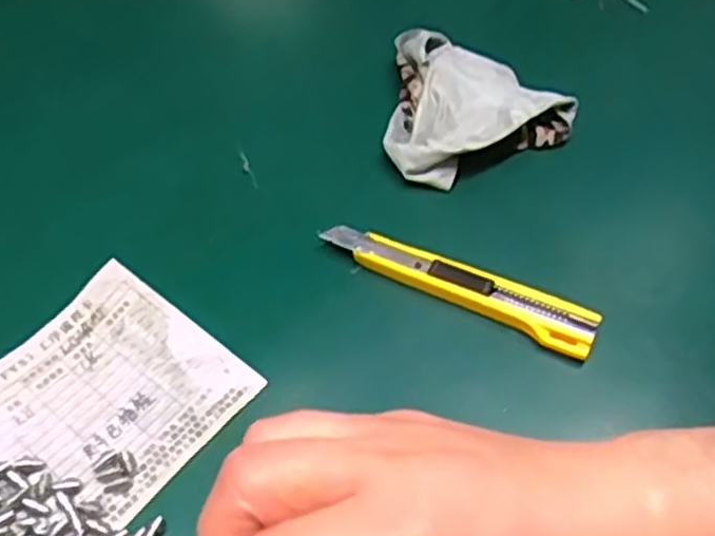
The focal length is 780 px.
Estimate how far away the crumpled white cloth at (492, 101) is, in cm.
41.4
